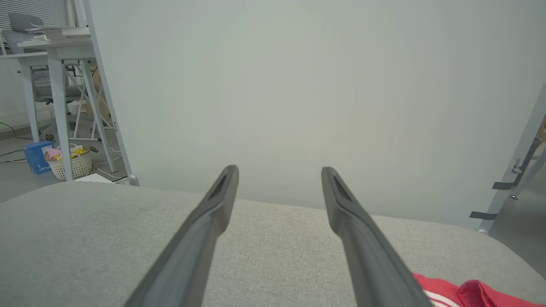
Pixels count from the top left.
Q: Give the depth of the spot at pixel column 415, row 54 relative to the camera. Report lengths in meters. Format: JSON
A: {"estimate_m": 0.455}
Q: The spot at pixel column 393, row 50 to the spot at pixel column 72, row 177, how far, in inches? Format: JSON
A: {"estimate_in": 63.6}
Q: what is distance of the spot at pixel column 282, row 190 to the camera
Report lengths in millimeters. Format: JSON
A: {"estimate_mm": 673}
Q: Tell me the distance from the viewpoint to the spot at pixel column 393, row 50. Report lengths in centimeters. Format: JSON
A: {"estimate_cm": 46.3}
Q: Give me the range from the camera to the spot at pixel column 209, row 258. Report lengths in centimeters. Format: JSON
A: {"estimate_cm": 7.2}
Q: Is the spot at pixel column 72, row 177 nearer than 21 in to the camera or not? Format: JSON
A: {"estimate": false}
